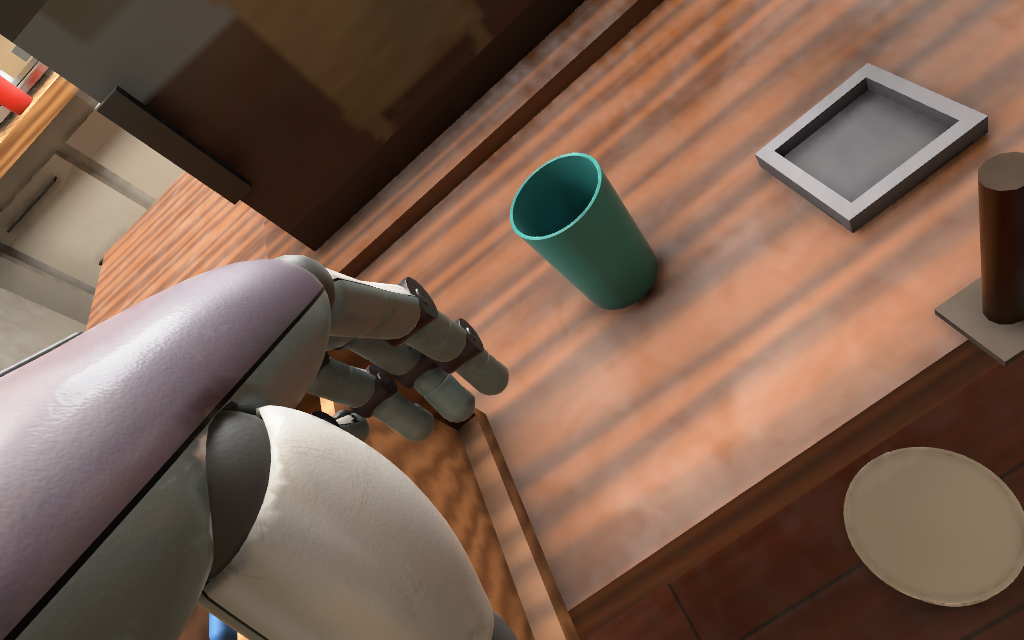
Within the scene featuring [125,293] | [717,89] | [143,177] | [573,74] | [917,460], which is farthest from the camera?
[143,177]

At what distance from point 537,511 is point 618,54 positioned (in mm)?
391

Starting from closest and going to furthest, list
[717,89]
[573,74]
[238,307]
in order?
1. [238,307]
2. [717,89]
3. [573,74]

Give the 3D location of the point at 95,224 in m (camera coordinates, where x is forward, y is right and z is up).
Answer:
(1.976, -1.373, 0.315)

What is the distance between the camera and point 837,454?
30.4 cm

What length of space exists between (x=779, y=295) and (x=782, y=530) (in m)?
0.770

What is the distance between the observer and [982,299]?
258mm

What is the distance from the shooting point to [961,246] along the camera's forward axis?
290mm

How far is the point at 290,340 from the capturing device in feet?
0.330

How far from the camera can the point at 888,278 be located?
11.89 inches

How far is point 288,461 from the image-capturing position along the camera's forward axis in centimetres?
7.8

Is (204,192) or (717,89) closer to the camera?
(717,89)

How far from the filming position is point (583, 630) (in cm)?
34.2

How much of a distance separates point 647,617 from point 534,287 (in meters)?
0.799

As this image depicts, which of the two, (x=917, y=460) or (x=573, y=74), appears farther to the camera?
(x=917, y=460)

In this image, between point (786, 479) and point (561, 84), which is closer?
point (786, 479)

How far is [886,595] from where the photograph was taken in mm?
843

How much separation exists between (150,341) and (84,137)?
7.203 feet

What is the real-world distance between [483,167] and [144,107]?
27.7cm

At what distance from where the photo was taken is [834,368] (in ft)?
0.972

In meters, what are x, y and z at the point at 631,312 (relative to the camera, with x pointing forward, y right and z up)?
(0.383, 0.076, 0.005)

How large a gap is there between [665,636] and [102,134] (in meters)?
2.023

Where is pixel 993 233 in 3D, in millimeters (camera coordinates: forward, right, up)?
(215, 173, 31)
